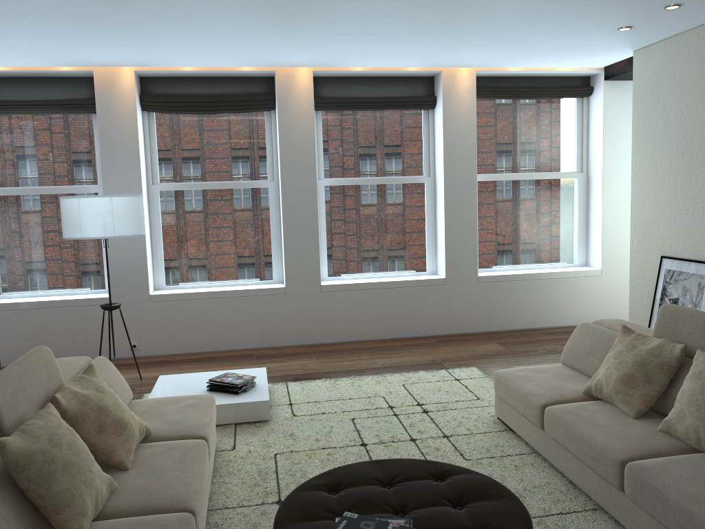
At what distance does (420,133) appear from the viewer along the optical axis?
7208mm

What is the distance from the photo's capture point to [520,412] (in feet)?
12.9

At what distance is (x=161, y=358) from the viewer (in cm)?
650

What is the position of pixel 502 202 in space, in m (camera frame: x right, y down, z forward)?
(1.82, -0.76, 7.43)

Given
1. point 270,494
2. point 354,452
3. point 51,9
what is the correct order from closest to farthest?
point 270,494
point 354,452
point 51,9

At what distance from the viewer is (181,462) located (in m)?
2.97

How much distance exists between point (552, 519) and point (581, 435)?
463 millimetres

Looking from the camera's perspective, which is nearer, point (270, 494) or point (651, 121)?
point (270, 494)

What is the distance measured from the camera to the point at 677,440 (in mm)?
3022

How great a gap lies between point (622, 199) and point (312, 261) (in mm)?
3785

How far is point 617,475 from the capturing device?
290cm

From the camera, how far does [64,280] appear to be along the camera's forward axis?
668 centimetres

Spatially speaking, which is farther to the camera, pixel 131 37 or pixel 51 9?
pixel 131 37

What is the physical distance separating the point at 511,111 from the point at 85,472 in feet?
20.9

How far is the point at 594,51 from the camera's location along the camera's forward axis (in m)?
6.06

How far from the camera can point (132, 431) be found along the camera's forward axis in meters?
3.04

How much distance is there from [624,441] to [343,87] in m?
5.05

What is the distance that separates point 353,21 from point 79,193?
368cm

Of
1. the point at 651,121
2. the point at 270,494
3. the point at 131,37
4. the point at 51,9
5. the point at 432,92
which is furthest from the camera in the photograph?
the point at 432,92

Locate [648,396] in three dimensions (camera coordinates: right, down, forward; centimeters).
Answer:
(161, 72, 333)

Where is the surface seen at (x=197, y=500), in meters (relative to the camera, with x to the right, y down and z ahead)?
(-0.68, 1.03, 2.66)

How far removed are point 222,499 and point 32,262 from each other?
4.46 m

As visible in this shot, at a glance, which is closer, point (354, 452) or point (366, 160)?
point (354, 452)
